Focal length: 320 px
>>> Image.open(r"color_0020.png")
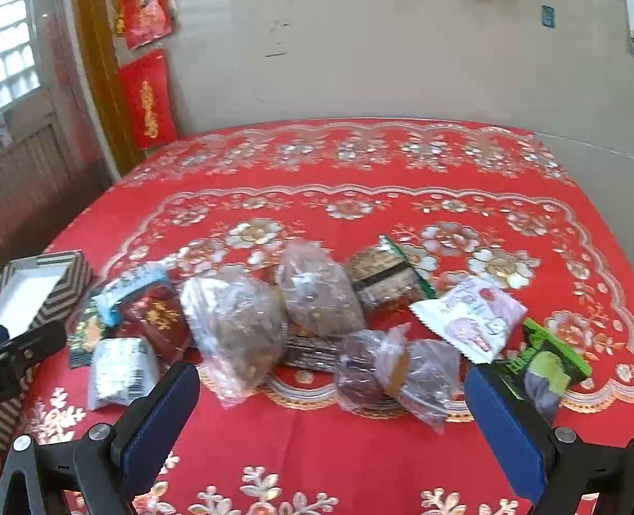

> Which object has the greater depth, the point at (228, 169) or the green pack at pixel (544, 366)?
The point at (228, 169)
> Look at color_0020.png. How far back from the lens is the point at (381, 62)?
53.8 centimetres
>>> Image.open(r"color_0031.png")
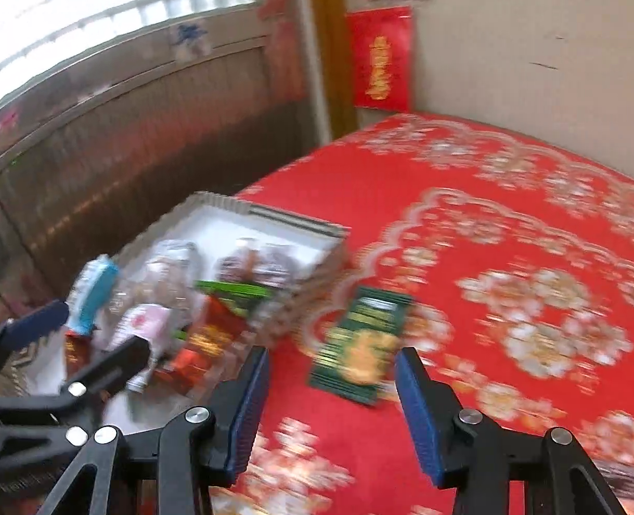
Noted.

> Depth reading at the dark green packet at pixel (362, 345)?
21.7 centimetres
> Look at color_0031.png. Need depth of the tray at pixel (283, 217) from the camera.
32.0 centimetres
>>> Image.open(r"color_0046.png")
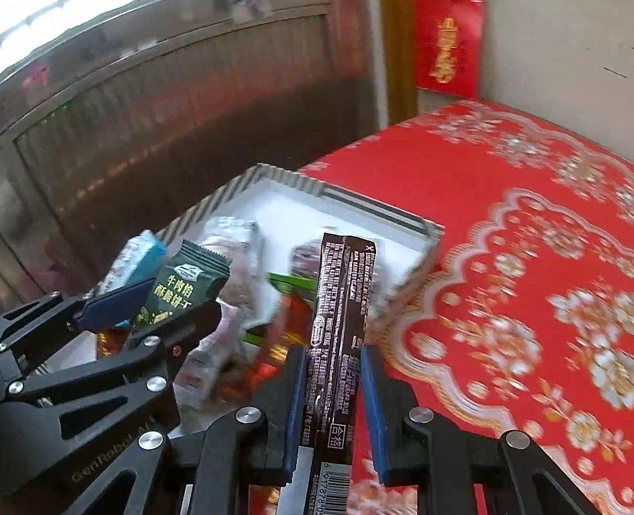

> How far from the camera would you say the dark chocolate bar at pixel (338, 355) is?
11.6 centimetres
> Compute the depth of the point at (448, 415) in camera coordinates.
16.8 centimetres
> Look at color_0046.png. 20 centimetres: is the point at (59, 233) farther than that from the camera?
Yes
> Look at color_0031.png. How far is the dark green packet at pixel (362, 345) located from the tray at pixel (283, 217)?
15.8 centimetres
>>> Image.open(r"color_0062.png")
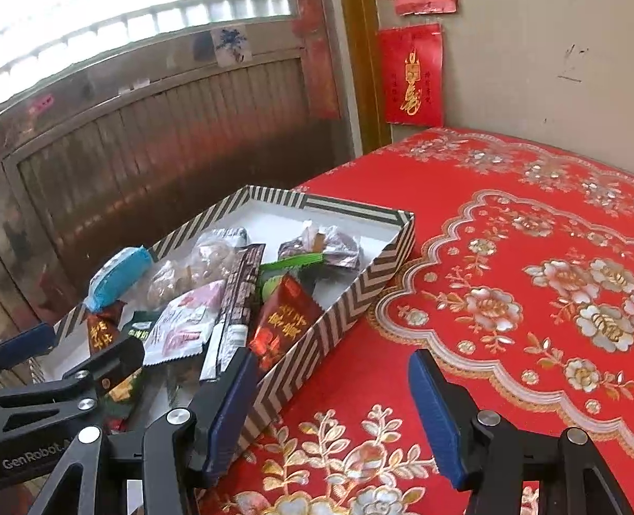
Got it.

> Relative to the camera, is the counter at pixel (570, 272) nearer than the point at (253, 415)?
No
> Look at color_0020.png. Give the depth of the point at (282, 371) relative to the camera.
20.4 centimetres
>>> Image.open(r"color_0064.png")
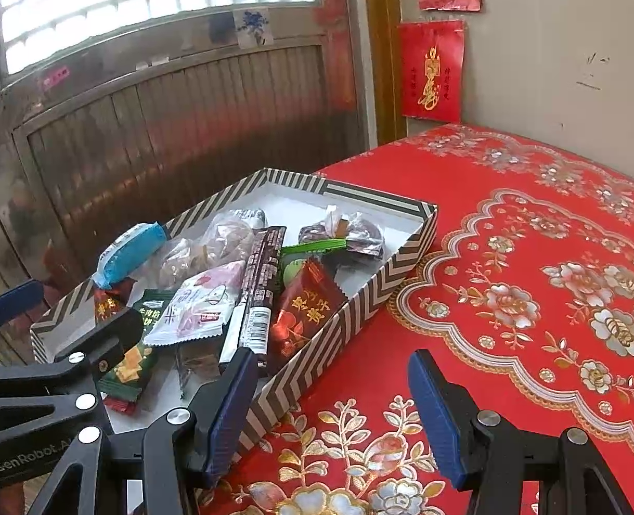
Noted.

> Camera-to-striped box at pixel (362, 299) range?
19.1 centimetres
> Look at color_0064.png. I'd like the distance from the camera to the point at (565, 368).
15.4 centimetres
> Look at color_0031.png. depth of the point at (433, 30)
51.5 centimetres
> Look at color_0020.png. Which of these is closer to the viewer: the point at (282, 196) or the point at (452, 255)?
The point at (452, 255)
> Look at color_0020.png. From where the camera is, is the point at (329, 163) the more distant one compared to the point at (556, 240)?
Yes
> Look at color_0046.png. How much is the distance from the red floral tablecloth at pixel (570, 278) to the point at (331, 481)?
26.3 centimetres
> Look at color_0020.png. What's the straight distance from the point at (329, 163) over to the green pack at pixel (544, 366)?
38.0 centimetres
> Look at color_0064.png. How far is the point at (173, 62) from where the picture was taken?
41.9 centimetres
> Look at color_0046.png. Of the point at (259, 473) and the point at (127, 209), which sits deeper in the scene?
The point at (127, 209)
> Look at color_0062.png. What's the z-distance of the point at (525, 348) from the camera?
17.6 centimetres
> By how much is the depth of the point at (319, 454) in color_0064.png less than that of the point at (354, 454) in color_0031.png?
2.4 centimetres
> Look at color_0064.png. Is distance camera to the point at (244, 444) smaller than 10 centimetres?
No
